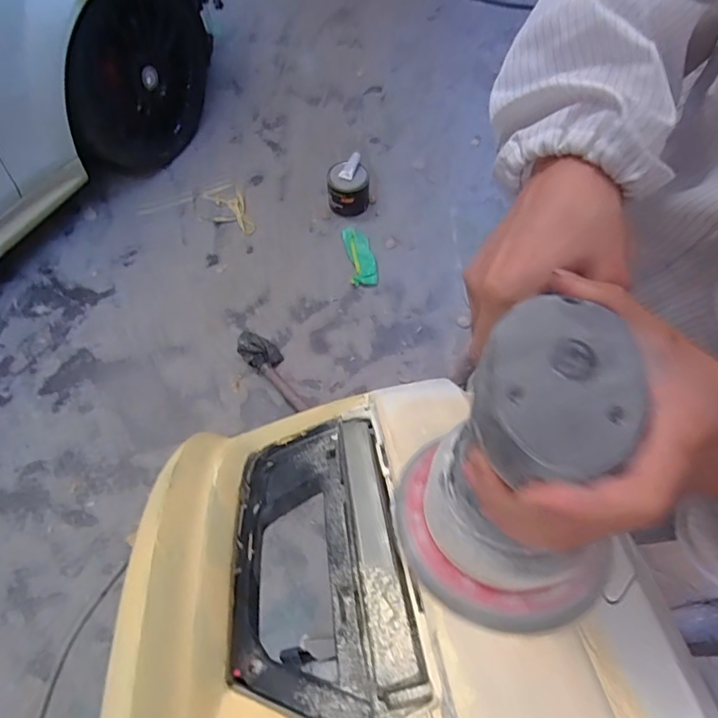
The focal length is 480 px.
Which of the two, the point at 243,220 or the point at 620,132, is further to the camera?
the point at 243,220

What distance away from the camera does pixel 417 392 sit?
51.6cm

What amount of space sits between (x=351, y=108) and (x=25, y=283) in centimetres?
146.7

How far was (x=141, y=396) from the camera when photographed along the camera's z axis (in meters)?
1.479

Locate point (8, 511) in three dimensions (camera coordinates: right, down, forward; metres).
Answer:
(-0.950, 0.415, 1.298)

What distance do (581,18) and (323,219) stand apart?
158.6 cm

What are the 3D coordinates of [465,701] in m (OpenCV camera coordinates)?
(0.059, 0.188, 0.263)

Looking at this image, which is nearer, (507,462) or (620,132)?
(507,462)

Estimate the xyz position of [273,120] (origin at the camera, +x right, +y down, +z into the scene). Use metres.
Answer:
(-0.371, -1.040, 2.090)

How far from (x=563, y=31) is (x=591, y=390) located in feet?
0.760

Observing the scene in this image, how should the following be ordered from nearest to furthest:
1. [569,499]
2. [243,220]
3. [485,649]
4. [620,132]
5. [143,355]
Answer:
[569,499] → [620,132] → [485,649] → [143,355] → [243,220]

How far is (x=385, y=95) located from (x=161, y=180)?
3.509 ft

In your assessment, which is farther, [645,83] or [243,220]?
[243,220]

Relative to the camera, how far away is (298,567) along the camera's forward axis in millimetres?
1258

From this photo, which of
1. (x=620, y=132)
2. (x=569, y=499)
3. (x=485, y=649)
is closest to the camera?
(x=569, y=499)

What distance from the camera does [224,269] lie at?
168.5cm

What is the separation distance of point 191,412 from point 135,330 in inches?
13.67

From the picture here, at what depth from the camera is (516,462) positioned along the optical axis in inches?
7.54

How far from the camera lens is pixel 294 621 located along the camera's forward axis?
116.9 cm

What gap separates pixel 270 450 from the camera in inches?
20.01

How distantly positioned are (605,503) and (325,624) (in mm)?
1160

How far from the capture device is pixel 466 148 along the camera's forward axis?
200.6 centimetres

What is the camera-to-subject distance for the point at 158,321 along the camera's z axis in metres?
1.602
